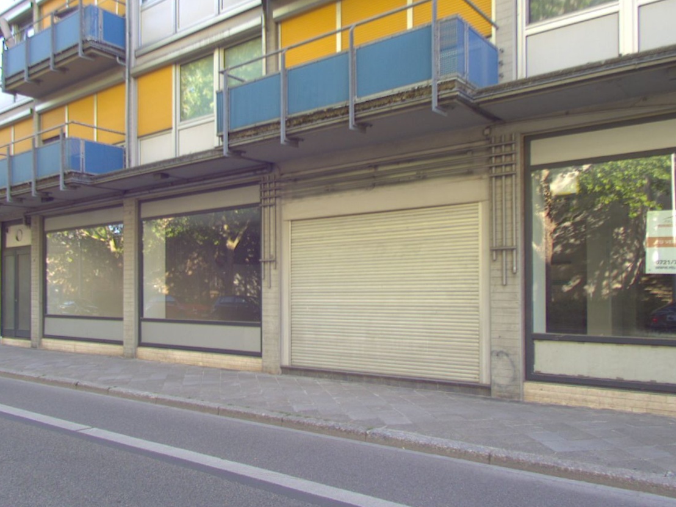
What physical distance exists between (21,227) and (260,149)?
9.73 meters

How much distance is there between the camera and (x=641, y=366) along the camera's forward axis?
752cm

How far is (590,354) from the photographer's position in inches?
307

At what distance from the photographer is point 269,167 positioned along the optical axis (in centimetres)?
1041

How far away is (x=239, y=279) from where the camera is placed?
21.2 meters

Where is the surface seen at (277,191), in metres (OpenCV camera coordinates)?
(-1.06, -1.04, 10.48)

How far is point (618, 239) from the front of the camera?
12.9 metres

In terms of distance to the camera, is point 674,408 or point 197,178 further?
point 197,178

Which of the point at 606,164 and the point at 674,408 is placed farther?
the point at 606,164

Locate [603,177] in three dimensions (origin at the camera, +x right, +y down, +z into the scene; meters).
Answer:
(3.61, -1.00, 9.10)

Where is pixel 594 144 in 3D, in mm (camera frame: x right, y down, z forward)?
(3039, -1257, 7919)

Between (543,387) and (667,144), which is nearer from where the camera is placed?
(667,144)

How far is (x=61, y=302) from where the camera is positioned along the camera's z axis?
15.2 meters

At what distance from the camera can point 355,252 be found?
381 inches

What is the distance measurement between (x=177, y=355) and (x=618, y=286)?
8754 millimetres

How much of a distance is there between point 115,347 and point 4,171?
15.6 feet

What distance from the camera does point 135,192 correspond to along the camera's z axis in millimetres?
12628

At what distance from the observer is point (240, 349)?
430 inches

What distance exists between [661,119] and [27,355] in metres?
13.3

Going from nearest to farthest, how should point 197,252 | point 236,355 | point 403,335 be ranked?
point 403,335 → point 236,355 → point 197,252

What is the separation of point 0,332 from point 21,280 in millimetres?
1781

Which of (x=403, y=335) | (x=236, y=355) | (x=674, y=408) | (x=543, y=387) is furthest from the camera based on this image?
(x=236, y=355)

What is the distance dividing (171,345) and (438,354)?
575 cm
